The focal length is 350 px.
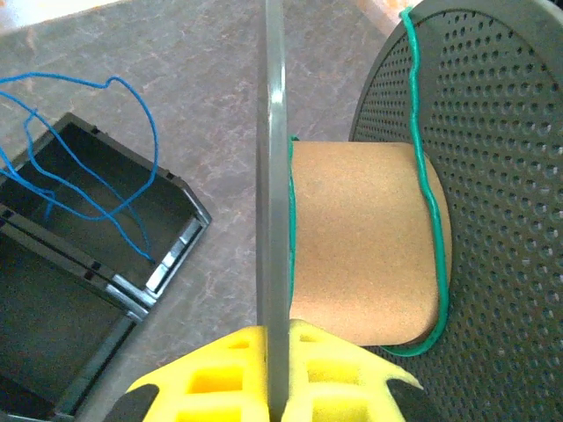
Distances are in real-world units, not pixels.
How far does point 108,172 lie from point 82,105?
112mm

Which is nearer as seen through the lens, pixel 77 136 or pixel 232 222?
pixel 77 136

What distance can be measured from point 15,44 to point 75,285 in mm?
337

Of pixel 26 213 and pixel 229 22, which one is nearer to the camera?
pixel 26 213

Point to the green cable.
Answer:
[422,185]

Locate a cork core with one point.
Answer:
(365, 242)

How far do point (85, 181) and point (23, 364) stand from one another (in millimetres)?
199

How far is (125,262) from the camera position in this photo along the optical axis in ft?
1.265

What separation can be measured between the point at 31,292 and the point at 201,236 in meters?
0.182

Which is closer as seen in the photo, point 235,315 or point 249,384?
point 249,384

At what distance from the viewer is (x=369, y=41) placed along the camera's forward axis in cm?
66.1

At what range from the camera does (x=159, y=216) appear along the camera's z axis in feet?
1.365

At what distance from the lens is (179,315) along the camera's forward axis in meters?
0.383

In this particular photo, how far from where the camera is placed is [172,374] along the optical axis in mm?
67

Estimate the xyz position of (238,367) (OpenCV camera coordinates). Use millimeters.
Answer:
(-8, 32, 71)

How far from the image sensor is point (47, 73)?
1.455 feet

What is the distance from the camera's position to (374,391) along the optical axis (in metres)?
0.060

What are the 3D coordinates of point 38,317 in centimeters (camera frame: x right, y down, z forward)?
(-23.8, 10.6, 34.2)

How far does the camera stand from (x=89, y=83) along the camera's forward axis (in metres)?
0.442
